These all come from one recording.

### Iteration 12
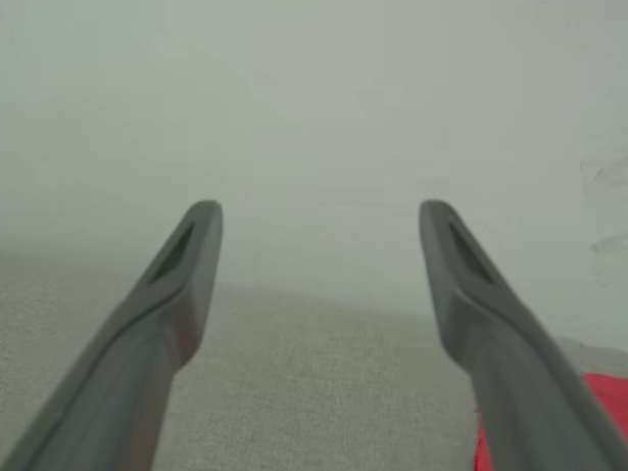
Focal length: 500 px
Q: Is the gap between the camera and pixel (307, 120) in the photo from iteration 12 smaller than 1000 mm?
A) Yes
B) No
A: A) Yes

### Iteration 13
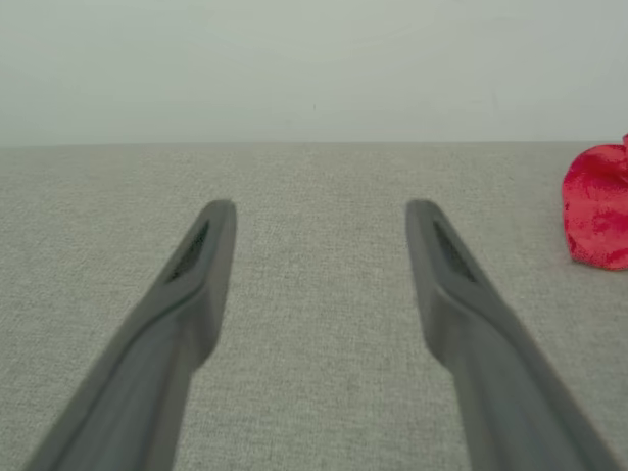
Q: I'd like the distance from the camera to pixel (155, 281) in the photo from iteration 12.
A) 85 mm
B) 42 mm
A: A) 85 mm
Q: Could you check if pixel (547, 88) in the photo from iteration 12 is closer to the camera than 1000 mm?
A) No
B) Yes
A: B) Yes
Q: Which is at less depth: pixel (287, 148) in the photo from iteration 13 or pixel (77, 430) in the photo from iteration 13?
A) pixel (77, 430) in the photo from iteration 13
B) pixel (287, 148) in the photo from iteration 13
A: A) pixel (77, 430) in the photo from iteration 13
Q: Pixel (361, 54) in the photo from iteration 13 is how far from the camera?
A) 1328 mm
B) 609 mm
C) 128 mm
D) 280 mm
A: B) 609 mm
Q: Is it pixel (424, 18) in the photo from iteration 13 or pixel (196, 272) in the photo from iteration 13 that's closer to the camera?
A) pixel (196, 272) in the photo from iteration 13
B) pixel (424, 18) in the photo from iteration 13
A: A) pixel (196, 272) in the photo from iteration 13
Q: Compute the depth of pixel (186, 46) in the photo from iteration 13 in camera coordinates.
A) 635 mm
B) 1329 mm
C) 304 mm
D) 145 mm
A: A) 635 mm
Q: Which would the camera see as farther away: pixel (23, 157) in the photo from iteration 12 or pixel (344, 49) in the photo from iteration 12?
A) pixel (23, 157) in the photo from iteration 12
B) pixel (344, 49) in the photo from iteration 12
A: A) pixel (23, 157) in the photo from iteration 12
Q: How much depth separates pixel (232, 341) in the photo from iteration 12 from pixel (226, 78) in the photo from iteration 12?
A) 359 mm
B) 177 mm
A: B) 177 mm
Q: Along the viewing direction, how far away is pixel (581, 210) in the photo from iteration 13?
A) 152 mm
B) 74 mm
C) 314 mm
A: C) 314 mm
